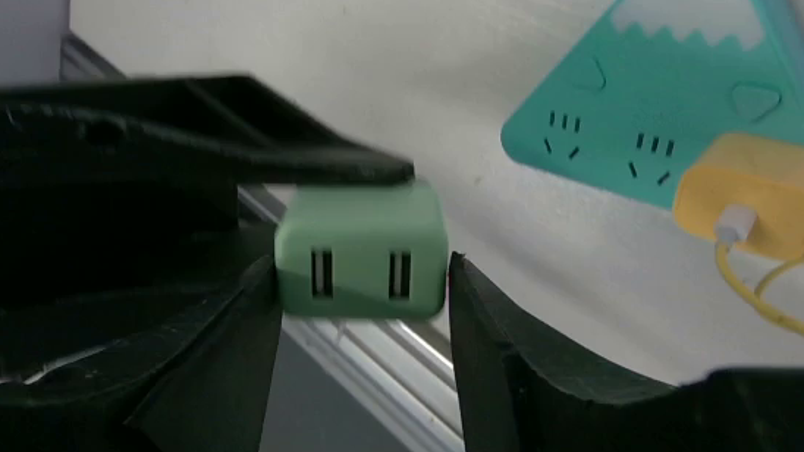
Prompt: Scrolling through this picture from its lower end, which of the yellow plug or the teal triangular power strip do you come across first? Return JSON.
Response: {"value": "the yellow plug"}

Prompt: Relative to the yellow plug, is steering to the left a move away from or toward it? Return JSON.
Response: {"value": "away from"}

